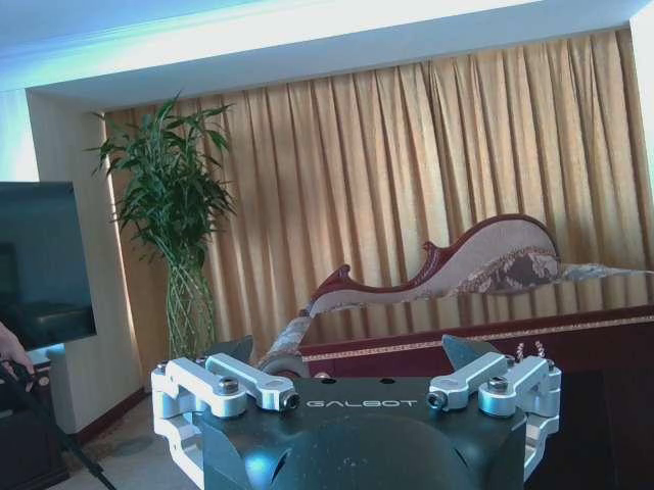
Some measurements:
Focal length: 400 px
(1) Check: the point at x=424, y=224 nearer than 2 m to camera? Write 1 for yes and 0 for no.
Solution: 0
(2) Depth of the point at x=96, y=154 from the viewer?
Solution: 3.08 m
(3) How far away does the point at x=473, y=216 sit from the point where this was shot?
Solution: 3.16 m
(4) Can you tell how far the point at x=297, y=125 is from the camera?
Solution: 3.18 m
(5) Give me the range from the camera to the point at x=484, y=112.
Solution: 3.13 m
(6) Checking: how far is the point at x=481, y=137 from my camera right now?
Solution: 3.13 m
(7) What's the distance from my viewpoint to the point at x=232, y=181?
Solution: 3.23 m
